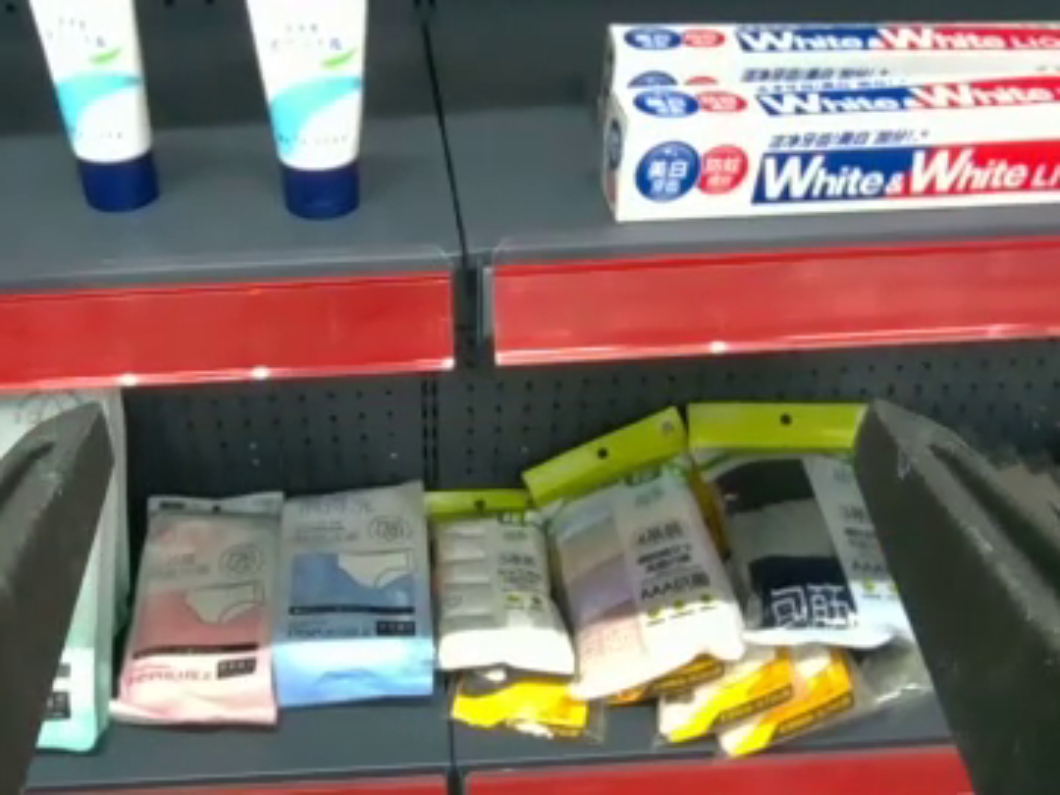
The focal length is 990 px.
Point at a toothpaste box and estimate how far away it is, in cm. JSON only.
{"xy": [979, 142], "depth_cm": 40.1}
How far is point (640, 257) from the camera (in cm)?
39.7
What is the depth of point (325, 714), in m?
0.73
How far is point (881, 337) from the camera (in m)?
0.42
